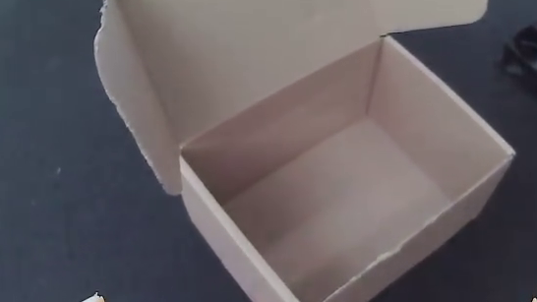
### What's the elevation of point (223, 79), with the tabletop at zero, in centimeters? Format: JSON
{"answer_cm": 10.8}

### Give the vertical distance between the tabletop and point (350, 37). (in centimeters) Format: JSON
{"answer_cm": 9.7}

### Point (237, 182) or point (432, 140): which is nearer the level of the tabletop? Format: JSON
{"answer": "point (237, 182)"}

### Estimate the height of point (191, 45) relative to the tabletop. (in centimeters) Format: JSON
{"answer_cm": 13.4}

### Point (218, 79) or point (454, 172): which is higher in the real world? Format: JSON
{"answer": "point (218, 79)"}

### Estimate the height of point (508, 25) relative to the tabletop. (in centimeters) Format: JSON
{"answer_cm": 0.0}

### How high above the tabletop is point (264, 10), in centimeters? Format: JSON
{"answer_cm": 13.4}

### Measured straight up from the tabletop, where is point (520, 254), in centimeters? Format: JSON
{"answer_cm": 0.0}

